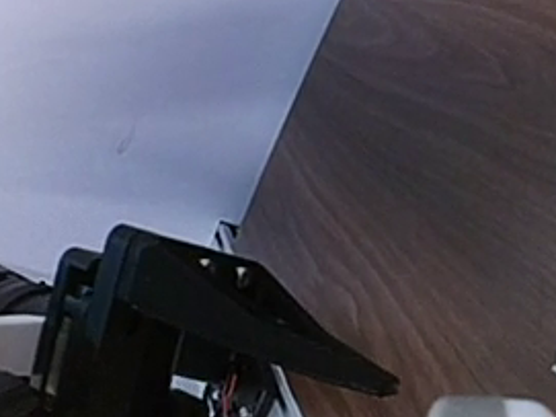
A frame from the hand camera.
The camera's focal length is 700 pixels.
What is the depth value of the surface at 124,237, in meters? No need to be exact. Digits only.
0.20
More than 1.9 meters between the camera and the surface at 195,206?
No
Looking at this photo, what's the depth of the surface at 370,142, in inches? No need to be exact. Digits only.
20
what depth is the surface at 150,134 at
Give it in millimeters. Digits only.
757
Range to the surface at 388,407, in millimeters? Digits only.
393
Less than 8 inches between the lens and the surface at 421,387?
No
